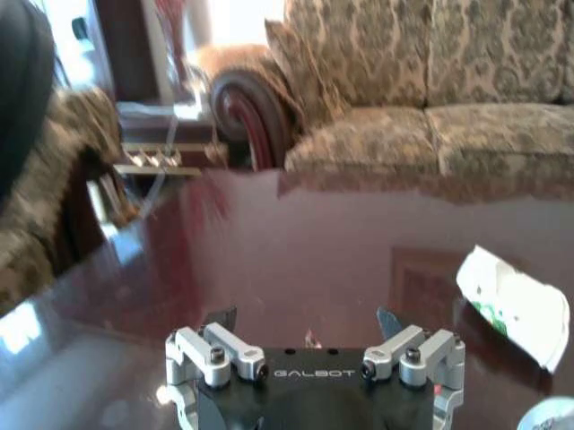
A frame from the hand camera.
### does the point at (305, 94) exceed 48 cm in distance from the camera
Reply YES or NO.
YES

